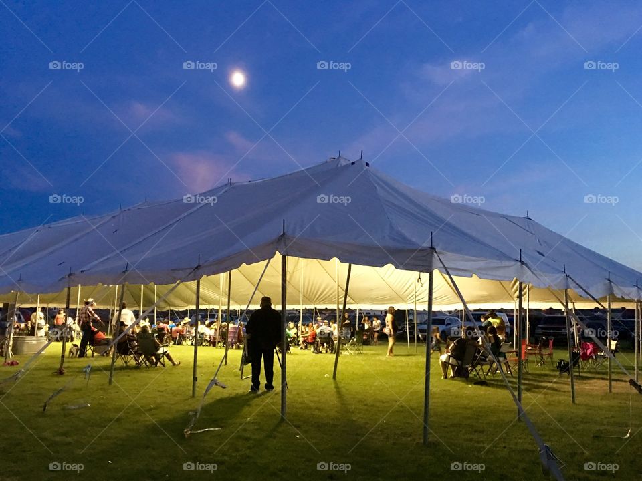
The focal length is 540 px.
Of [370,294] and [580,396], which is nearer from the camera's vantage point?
[580,396]

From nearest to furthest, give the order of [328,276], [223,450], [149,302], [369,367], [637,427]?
[223,450], [637,427], [369,367], [328,276], [149,302]

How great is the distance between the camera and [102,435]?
18.4ft

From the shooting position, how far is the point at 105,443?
17.2 feet

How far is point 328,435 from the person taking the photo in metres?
5.71

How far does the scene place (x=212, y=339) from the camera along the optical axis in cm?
1938

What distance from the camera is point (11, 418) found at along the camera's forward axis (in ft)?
20.9

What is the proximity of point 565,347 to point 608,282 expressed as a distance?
46.9 feet

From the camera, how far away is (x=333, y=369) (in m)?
11.6

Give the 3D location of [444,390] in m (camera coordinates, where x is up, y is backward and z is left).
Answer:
(-2.51, -8.98, -2.07)

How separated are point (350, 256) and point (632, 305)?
38.7 ft

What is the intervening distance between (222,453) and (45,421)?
2651mm

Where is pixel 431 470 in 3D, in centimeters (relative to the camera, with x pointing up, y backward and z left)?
(-196, -457, -94)

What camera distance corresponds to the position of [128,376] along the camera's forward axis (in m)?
10.2

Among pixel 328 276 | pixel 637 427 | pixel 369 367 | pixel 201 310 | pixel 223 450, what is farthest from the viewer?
pixel 201 310

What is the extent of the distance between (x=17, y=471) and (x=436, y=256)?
4.42 m

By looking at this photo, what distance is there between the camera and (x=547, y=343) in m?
20.4

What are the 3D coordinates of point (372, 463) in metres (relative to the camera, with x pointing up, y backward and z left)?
(-1.98, -4.77, -0.46)

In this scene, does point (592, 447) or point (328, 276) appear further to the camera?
point (328, 276)

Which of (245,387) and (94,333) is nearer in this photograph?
(245,387)

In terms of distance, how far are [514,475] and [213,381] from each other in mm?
3282

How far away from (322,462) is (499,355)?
8231mm

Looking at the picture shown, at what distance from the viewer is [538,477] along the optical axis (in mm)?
4438
